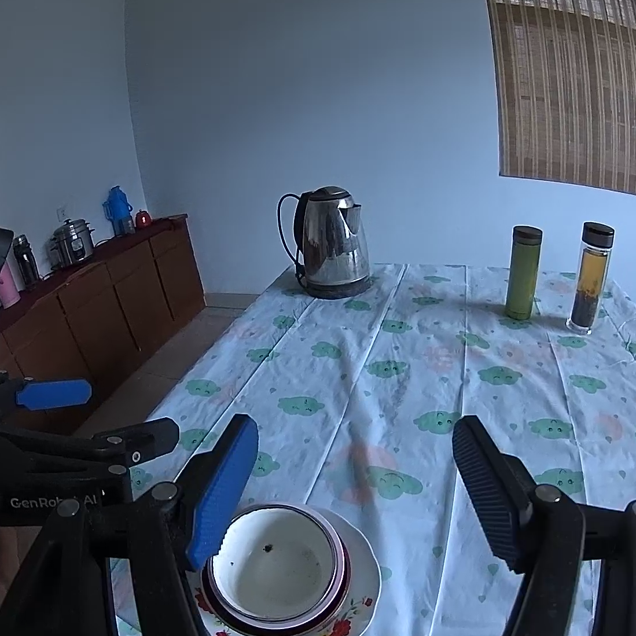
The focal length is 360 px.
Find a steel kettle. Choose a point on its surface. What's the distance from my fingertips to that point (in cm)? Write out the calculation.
Where the fingertips would meet: at (356, 425), depth ≈ 12.9 cm
Steel kettle: at (328, 220), depth ≈ 77.7 cm
Forward = object depth - fingertip depth = 77.7 - 12.9 = 64.8 cm
Right of the fingertips ≈ -5.8 cm
Down from the fingertips ≈ -27.9 cm
Distance = √(forward² + right² + down²) = √(64.8² + (-5.8)² + (-27.9)²) = 70.8 cm
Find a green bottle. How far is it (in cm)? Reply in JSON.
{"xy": [528, 238], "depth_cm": 60.9}
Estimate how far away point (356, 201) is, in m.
2.064
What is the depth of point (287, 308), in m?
0.809
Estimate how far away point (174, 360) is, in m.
2.100
